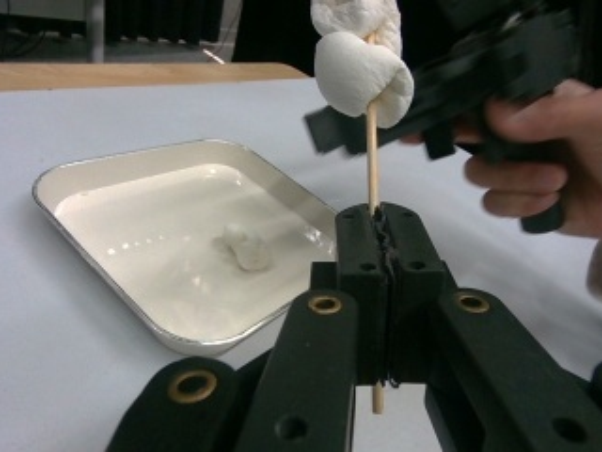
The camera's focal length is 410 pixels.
length (the white marshmallow at (245, 242))	31 millimetres.
